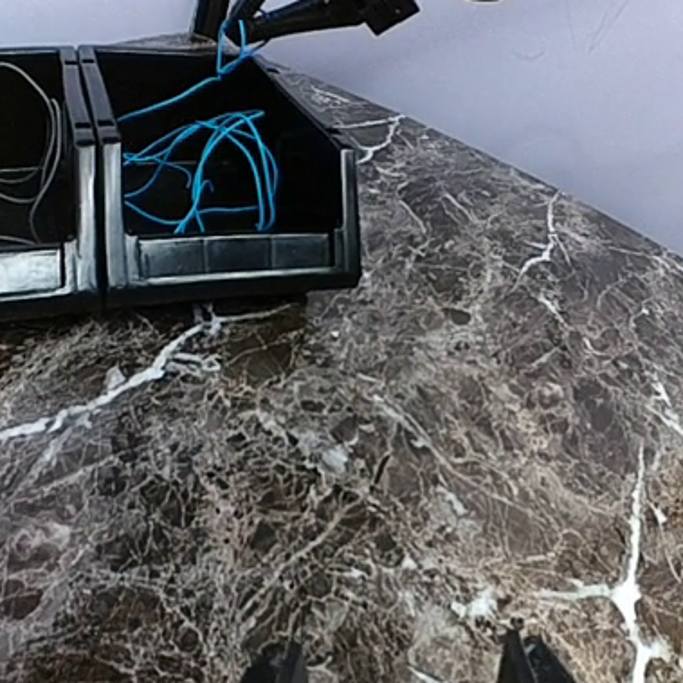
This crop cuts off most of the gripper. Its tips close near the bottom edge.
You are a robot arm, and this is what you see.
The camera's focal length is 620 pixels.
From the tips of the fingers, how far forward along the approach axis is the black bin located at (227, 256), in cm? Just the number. 18.6
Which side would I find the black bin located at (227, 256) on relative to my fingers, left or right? left
